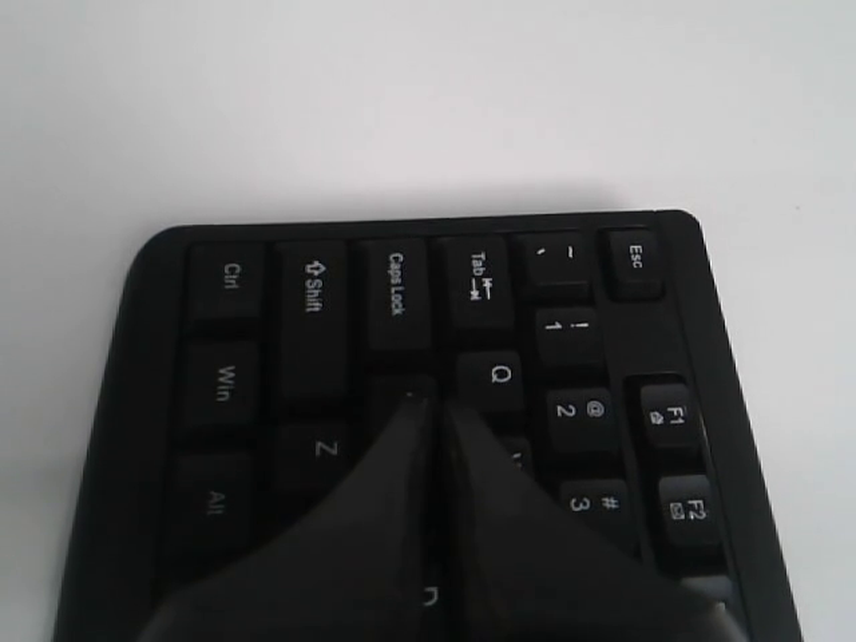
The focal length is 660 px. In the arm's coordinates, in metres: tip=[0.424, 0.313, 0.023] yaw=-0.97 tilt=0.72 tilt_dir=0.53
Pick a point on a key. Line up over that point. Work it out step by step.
Key: pixel (313, 268)
Spot straight below the gripper: (422, 492)
Gap right in the picture ≈ -0.027 m
Gap up in the picture ≈ 0.047 m
Picture right, in the arm's axes = (cos(yaw), sin(yaw)) = (cos(-0.97), sin(-0.97)) = (0.565, -0.825)
Picture up, in the arm's axes = (-sin(yaw), cos(yaw)) = (0.825, 0.565)
Move = gap right · picture right + gap up · picture up = -0.027 · (0.565, -0.825) + 0.047 · (0.825, 0.565) = (0.024, 0.049) m
Goal = tip + move = (0.424, 0.313) + (0.024, 0.049) = (0.448, 0.362) m
Length of the move = √(0.024² + 0.049²) = 0.055 m
Already lined up (within 0.02 m)? 0.055 ≥ 0.02, so no
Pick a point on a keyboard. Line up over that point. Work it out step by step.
Keyboard: pixel (272, 344)
Spot straight below the gripper: (422, 492)
Gap right in the picture ≈ -0.034 m
Gap up in the picture ≈ 0.030 m
Picture right, in the arm's axes = (cos(yaw), sin(yaw)) = (cos(-0.97), sin(-0.97)) = (0.565, -0.825)
Picture up, in the arm's axes = (-sin(yaw), cos(yaw)) = (0.825, 0.565)
Move = gap right · picture right + gap up · picture up = -0.034 · (0.565, -0.825) + 0.030 · (0.825, 0.565) = (0.006, 0.045) m
Goal = tip + move = (0.424, 0.313) + (0.006, 0.045) = (0.430, 0.358) m
Length of the move = √(0.006² + 0.045²) = 0.045 m
Already lined up (within 0.02 m)? 0.045 ≥ 0.02, so no
